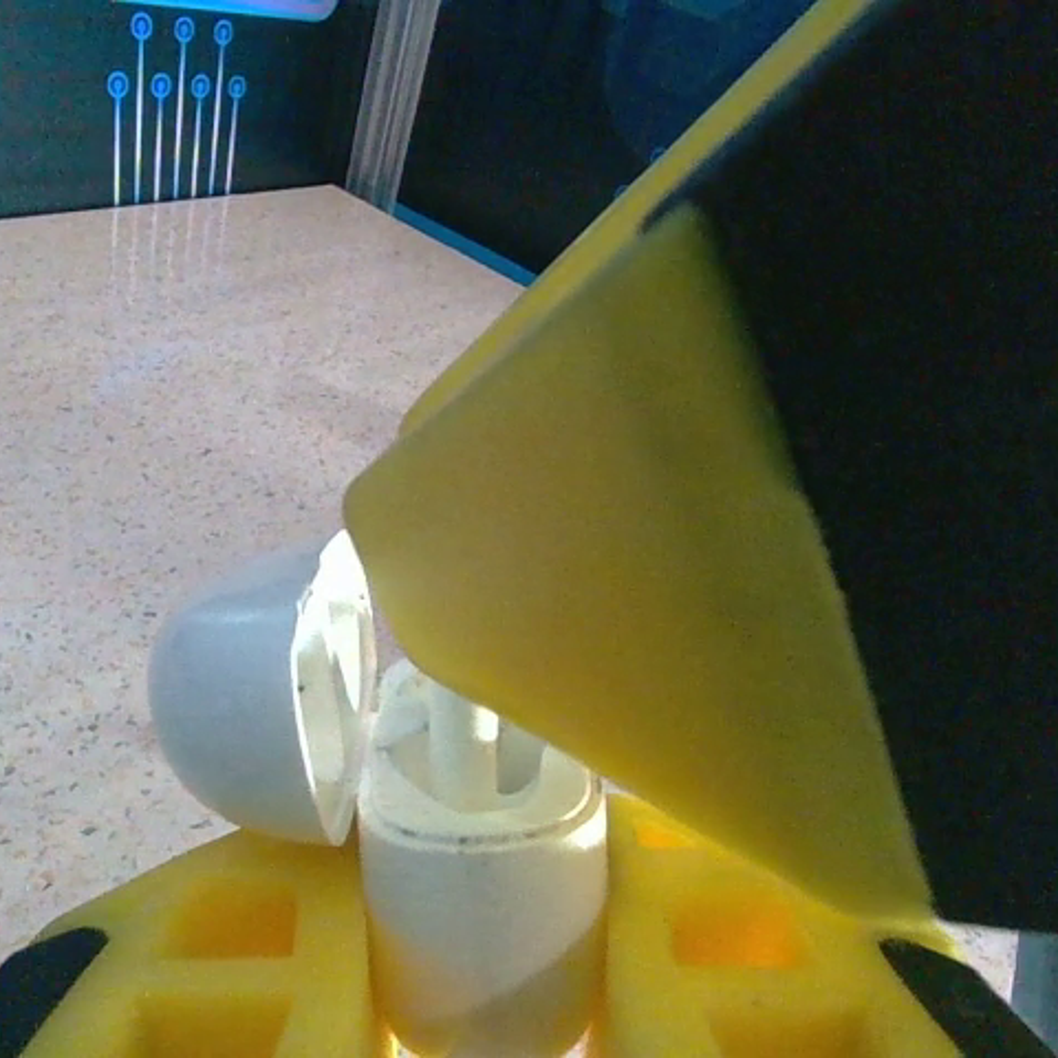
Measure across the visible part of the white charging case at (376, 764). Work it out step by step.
Physical size: about 4.5 cm
Opposite edges: (223, 582), (592, 1020)
Apparent size = sqrt((592 - 223)^2 + (1020 - 582)^2) = 573 px
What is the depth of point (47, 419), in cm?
42.6
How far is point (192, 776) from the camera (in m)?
0.066
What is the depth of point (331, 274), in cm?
66.0
